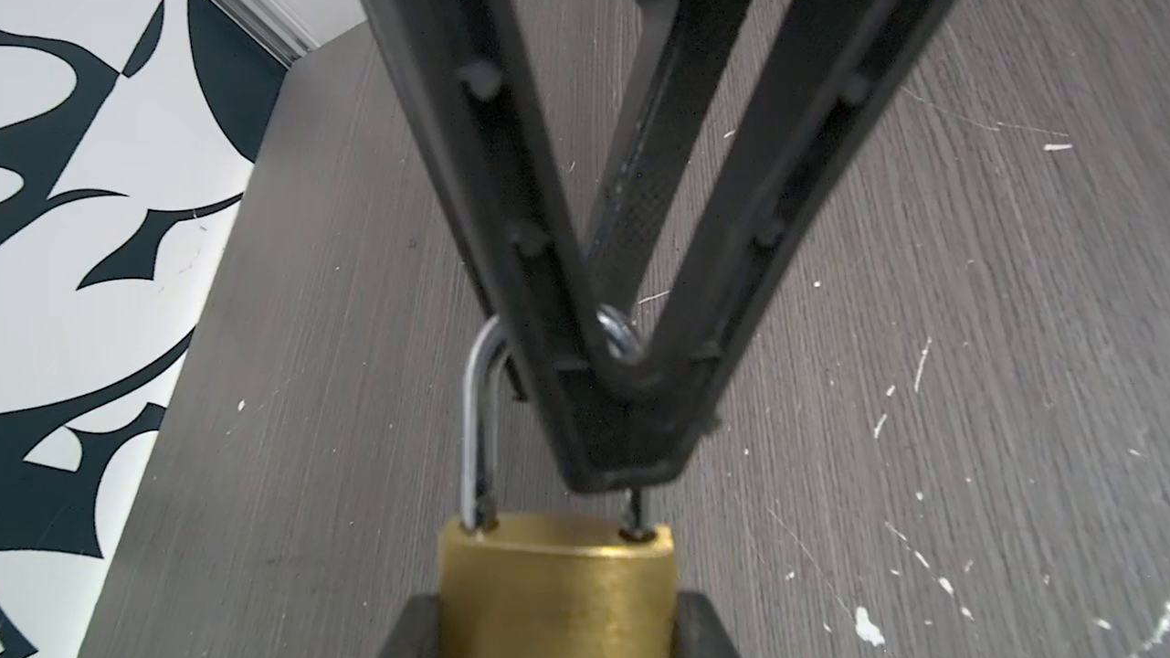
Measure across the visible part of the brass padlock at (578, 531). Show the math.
Real size ≈ 3.2 cm
Edges: (455, 519), (672, 541)
Size in pixels = √((672 - 455)² + (541 - 519)²) = 218 px
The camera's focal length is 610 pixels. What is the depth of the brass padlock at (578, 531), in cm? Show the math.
Depth = focal length · real size / size in pixels = 610 · 3.2 / 218 = 9.0 cm
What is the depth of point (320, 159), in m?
0.566
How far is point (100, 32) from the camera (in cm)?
57.8
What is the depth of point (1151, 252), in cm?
21.0
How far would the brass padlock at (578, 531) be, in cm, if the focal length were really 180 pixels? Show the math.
Depth = focal length · real size / size in pixels = 180 · 3.2 / 218 = 2.6 cm
